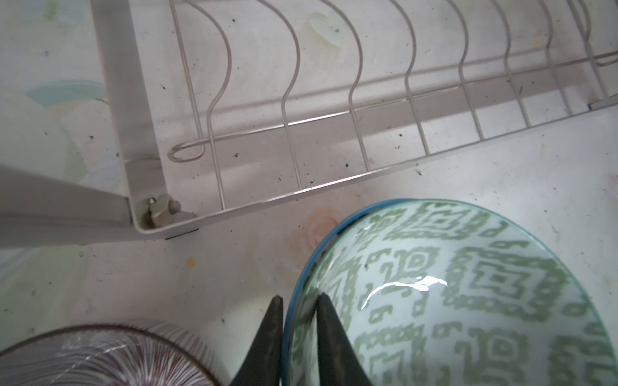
1. Please tell me the depth of the surface at (462, 257) as seen from the camera.
4.4 in
2. At what distance from the camera does the surface at (436, 128) appear?
6.9 in
3. What's the depth of the surface at (497, 125) in this frame?
7.3 in
4. What's the straight distance from the surface at (400, 29) over to the surface at (419, 274)?
7.3 in
5. How far into the scene is the surface at (419, 274), counting from the camera?
4.8 in
6. Depth check: which is nearer the camera, the surface at (183, 129) or the surface at (400, 29)?
The surface at (183, 129)
